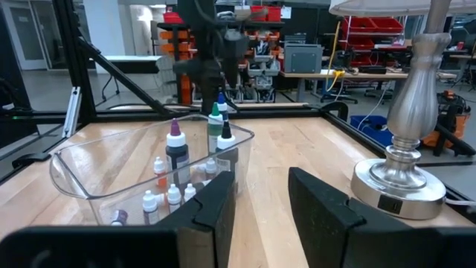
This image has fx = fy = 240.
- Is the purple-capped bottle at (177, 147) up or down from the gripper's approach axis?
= down
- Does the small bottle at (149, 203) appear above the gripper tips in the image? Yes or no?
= No.
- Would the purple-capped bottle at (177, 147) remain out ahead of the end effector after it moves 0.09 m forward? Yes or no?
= Yes.
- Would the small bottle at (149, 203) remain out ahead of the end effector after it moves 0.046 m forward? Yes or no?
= Yes.
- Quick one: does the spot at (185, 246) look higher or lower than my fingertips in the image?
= Lower.
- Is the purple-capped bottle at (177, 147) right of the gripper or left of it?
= left
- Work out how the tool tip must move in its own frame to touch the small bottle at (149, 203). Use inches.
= left 4.0, down 3.8 and forward 4.4
